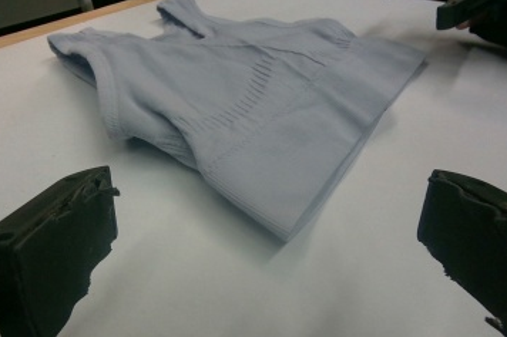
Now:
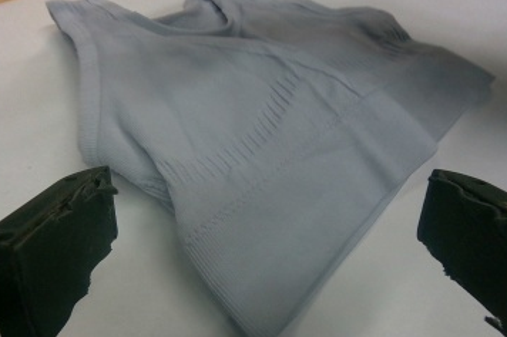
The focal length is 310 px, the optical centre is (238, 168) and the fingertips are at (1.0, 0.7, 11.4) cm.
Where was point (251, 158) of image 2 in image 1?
[247, 115]
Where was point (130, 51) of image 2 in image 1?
[132, 53]
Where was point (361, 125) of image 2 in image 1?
[329, 86]
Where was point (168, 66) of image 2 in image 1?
[166, 60]
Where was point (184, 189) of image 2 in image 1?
[199, 135]
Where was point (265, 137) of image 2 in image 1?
[255, 100]
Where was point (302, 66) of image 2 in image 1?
[274, 49]
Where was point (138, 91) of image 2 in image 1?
[146, 77]
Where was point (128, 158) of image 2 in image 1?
[146, 121]
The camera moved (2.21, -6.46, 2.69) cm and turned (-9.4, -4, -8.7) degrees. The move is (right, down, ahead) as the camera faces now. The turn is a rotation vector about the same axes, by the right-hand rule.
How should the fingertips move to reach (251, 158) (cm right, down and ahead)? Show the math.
Same point in image 1: (247, 115)
Lens distortion: small
Corrected for the turn = (247, 115) rotated by (9.4, 4, 8.7) degrees = (282, 64)
Parallax in y = 64 − 158 = -94 px
Pixels from centre = 64 − 168 = -104 px
Depth = (focal length × move down − pixels from centre × move ahead) ÷ parallax = (310 × (-6.46) − (-104) × 2.69) ÷ (-94) = (-2002.6 − (-279.76)) ÷ (-94) = -1722.84 ÷ (-94) = 18.3 cm
Right of the camera = (x − centre x) × depth ÷ focal length = (251 − 238) × 18.3 ÷ 310 = 0.8 cm
Down from the camera = (y − centre y) × depth ÷ focal length = (158 − 168) × 18.3 ÷ 310 = -0.6 cm
Offset = (right, down, depth) − fingertips = (0.8, -0.6, 18.3) − (1.0, 0.7, 11.4) = (-0.2, -1.3, 6.9) cm
Would the fingertips close on that exact spot? no
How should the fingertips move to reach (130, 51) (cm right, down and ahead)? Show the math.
Same point in image 1: (132, 53)
Lens distortion: small
Corrected for the turn = (132, 53) rotated by (9.4, 4, 8.7) degrees = (172, -21)
Parallax in y = -21 − 51 = -72 px
Pixels from centre = -21 − 168 = -189 px
Depth = (focal length × move down − pixels from centre × move ahead) ÷ parallax = (310 × (-6.46) − (-189) × 2.69) ÷ (-72) = (-2002.6 − (-508.41)) ÷ (-72) = -1494.19 ÷ (-72) = 20.8 cm
Right of the camera = (x − centre x) × depth ÷ focal length = (130 − 238) × 20.8 ÷ 310 = -7.2 cm
Down from the camera = (y − centre y) × depth ÷ focal length = (51 − 168) × 20.8 ÷ 310 = -7.9 cm
Offset = (right, down, depth) − fingertips = (-7.2, -7.9, 20.8) − (1.0, 0.7, 11.4) = (-8.2, -8.6, 9.4) cm
Would the fingertips close on that exact spot? no
